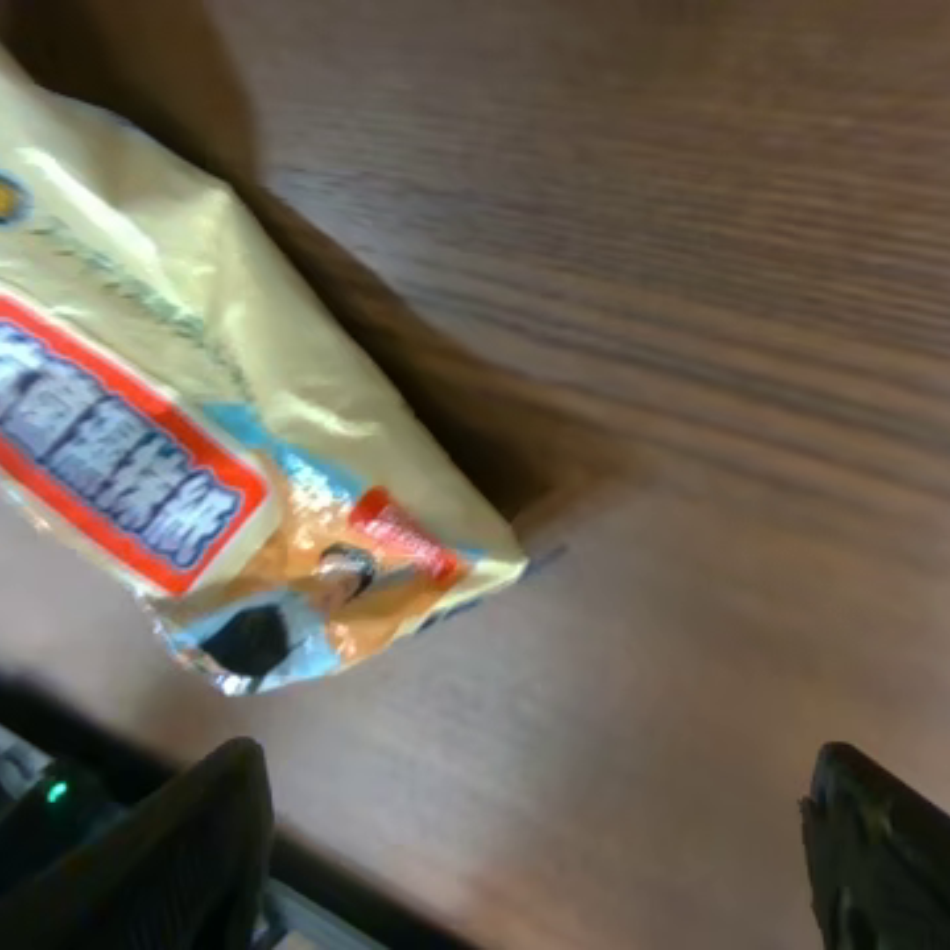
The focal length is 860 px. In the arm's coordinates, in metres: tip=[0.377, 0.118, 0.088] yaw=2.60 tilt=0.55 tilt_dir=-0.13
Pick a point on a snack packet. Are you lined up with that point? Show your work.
Snack packet: at (75, 304)
Where the gripper would land: (790, 382)
Gap right in the picture ≈ -0.169 m
Gap up in the picture ≈ -0.008 m (measured in the arm's xy plane; from this camera angle, the point appears above the landing spot)
Picture right, in the arm's axes = (cos(yaw), sin(yaw)) = (cos(2.60), sin(2.60)) = (-0.857, 0.516)
Picture up, in the arm's axes = (-sin(yaw), cos(yaw)) = (-0.516, -0.857)
Move = gap right × picture right + gap up × picture up = -0.169 × (-0.857, 0.516) + (-0.008) × (-0.516, -0.857) = (0.149, -0.080) m
New position = tip + move = (0.377, 0.118) + (0.149, -0.080) = (0.526, 0.038) m
Distance to move = √(0.149² + (-0.080)²) = 0.169 m
Lined up (within 0.02 m)? 0.169 ≥ 0.02, so no
